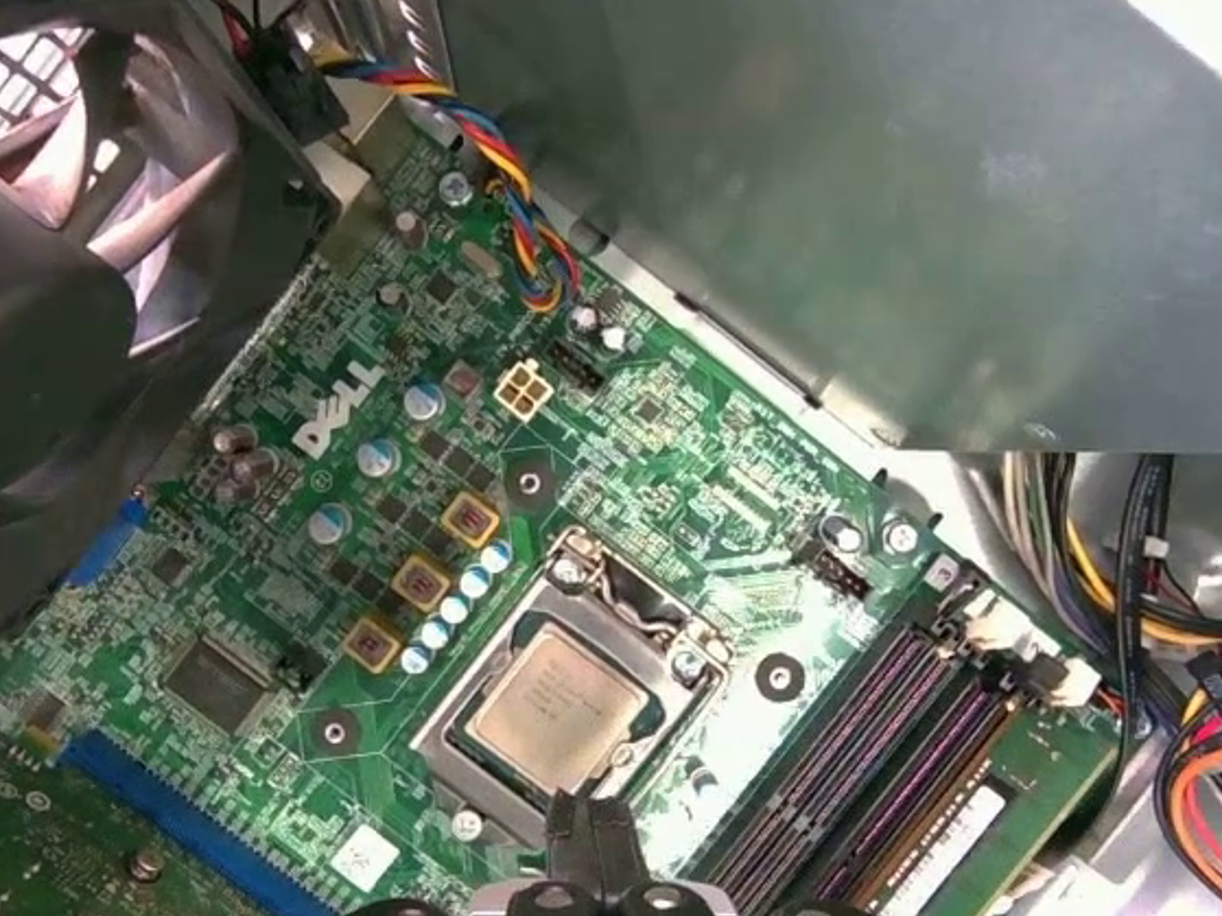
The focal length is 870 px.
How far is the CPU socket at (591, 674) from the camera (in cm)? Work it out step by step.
Physical size ≈ 6.8 cm
Endpoints: (485, 817), (657, 586)
Size in the image = √((657 − 485)² + (817 − 586)²) = 288 px
Distance = focal length × physical size / size in the image = 870 × 6.8 / 288 = 20.5 cm
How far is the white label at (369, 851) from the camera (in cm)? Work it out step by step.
Physical size ≈ 1.3 cm
Endpoints: (348, 878), (382, 835)
Size in the image = √((382 − 348)² + (878 − 835)²) = 55 px
Distance = focal length × physical size / size in the image = 870 × 1.3 / 55 = 20.6 cm
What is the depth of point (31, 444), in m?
0.112
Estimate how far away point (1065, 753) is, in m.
0.179
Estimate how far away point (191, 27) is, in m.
0.085
